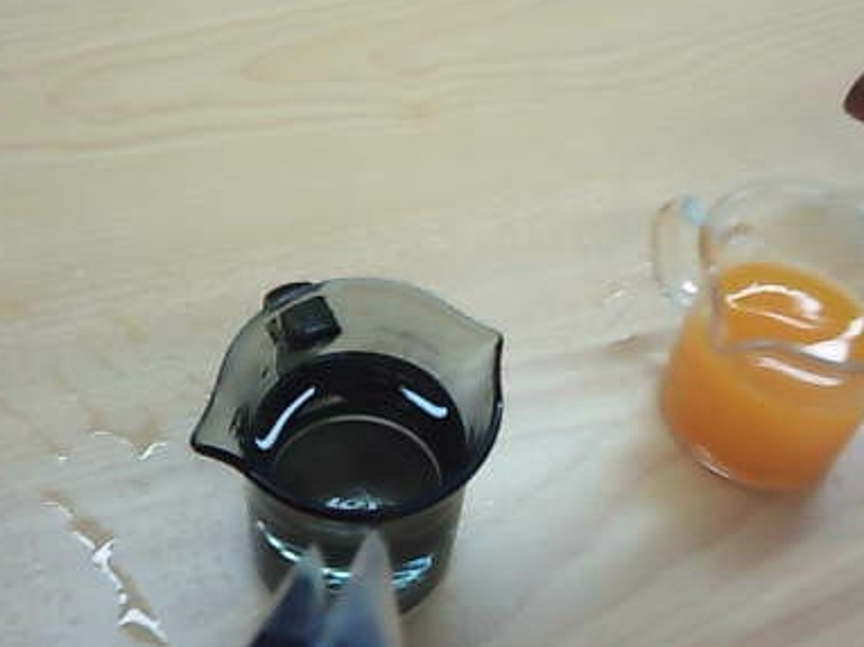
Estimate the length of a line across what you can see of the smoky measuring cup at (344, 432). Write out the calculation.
True size ≈ 6.4 cm
Opposite edges: (294, 559), (405, 282)
Size in pixels = √((405 - 294)² + (559 - 282)²) = 298 px
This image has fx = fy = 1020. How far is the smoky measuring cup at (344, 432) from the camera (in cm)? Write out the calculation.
Depth = focal length · true size / size in pixels = 1020 · 6.4 / 298 = 21.9 cm
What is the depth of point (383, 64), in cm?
38.3
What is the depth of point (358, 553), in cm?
20.4
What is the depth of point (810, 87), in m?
0.394
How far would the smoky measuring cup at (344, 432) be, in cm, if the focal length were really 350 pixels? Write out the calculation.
Depth = focal length · true size / size in pixels = 350 · 6.4 / 298 = 7.5 cm
